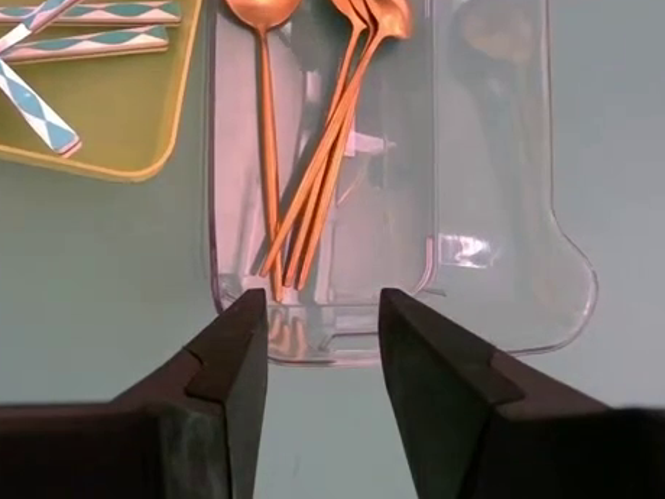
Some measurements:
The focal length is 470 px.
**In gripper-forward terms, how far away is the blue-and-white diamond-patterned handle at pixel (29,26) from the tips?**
around 12.9 centimeters

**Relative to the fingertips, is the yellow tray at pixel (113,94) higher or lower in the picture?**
higher

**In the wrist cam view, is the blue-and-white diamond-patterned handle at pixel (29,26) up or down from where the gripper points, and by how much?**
up by 7.1 centimeters

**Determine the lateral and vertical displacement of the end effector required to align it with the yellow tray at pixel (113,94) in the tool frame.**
left by 9.6 centimeters; up by 4.0 centimeters

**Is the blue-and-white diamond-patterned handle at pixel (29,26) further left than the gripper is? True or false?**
true

